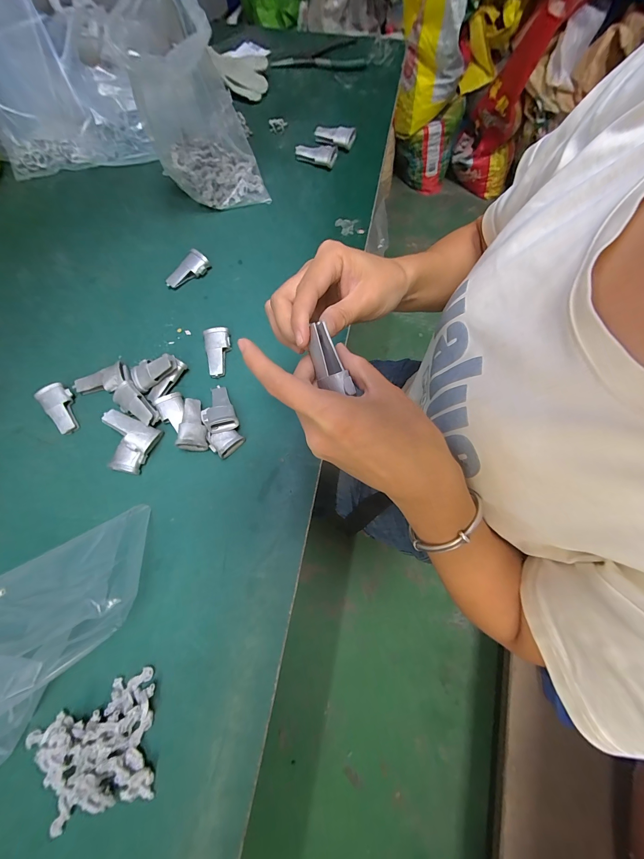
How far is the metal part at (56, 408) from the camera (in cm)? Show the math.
Edges: (46, 385), (77, 428)
Real span ~ 6.7 cm
Span in pixels = sqrt((77 - 46)**2 + (428 - 385)**2) = 53 px
Focal length ~ 300 px
Depth = focal length * real span / span in pixels = 300 * 6.7 / 53 = 37.9 cm
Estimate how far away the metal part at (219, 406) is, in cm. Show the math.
Edges: (220, 386), (220, 430)
Real span ~ 5.5 cm
Span in pixels = 430 - 386 = 44 px
Depth = focal length * real span / span in pixels = 300 * 5.5 / 44 = 37.5 cm
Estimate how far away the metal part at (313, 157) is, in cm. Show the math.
Edges: (295, 147), (336, 159)
Real span ~ 7.1 cm
Span in pixels = sqrt((336 - 295)**2 + (159 - 147)**2) = 43 px
Depth = focal length * real span / span in pixels = 300 * 7.1 / 43 = 49.5 cm
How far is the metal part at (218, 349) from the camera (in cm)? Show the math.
Edges: (214, 327), (221, 377)
Real span ~ 6.7 cm
Span in pixels = sqrt((221 - 214)**2 + (377 - 327)**2) = 50 px
Depth = focal length * real span / span in pixels = 300 * 6.7 / 50 = 40.2 cm
